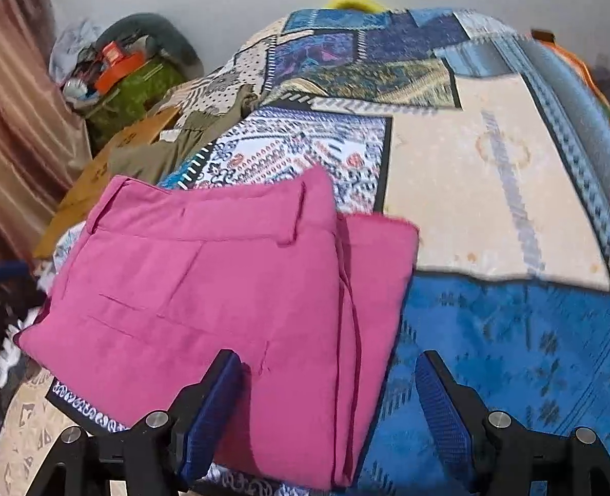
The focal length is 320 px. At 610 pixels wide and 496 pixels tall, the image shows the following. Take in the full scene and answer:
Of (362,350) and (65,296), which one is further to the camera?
(65,296)

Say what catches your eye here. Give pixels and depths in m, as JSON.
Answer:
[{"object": "pink pants", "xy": [234, 307], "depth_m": 0.143}, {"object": "patchwork bedspread", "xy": [517, 185], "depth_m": 0.209}]

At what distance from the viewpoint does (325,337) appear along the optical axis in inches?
4.87

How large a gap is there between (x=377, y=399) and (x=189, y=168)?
273 millimetres

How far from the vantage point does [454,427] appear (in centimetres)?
6.6

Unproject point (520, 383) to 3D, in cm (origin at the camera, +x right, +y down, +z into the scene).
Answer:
(10.4, 6.4, 11.7)

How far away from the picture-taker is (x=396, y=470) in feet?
0.326

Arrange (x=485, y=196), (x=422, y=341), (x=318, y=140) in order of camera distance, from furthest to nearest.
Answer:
(x=318, y=140), (x=485, y=196), (x=422, y=341)

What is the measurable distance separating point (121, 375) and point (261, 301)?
3.25 inches

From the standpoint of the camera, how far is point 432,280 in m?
0.166

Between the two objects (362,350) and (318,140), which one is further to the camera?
(318,140)

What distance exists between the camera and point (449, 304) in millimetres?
152

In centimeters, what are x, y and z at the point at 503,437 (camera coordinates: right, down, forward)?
(4.8, 4.5, 5.6)

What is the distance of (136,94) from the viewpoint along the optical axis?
1.310 m

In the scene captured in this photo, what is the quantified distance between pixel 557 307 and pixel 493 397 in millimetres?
69

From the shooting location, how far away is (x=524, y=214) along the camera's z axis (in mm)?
187

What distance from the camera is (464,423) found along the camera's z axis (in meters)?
0.064
